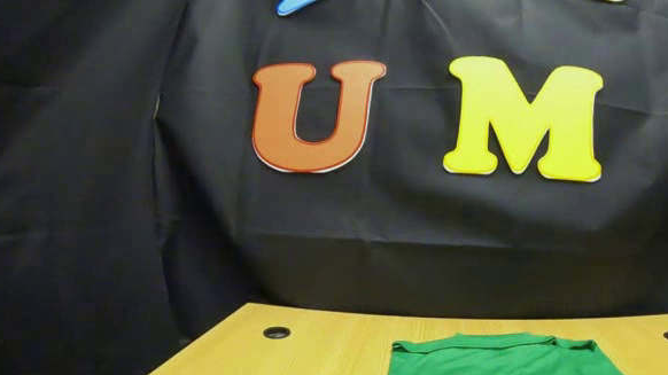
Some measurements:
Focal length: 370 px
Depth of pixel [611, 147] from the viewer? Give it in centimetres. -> 60.9
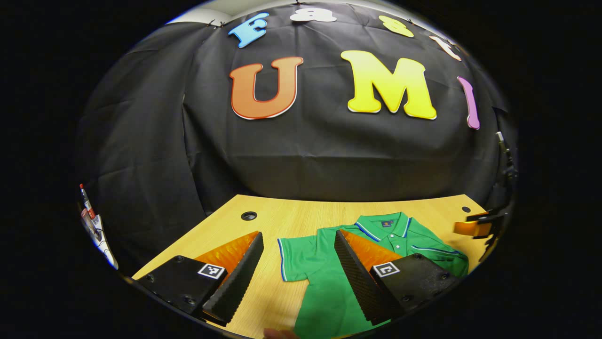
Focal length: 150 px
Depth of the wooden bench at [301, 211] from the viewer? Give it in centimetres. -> 44.3
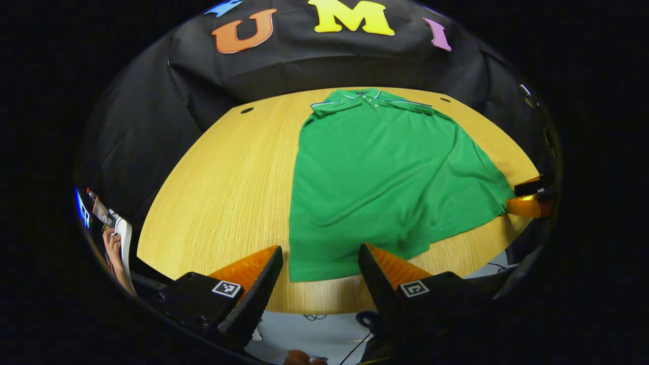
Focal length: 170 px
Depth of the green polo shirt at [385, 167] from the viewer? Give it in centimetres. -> 20.3
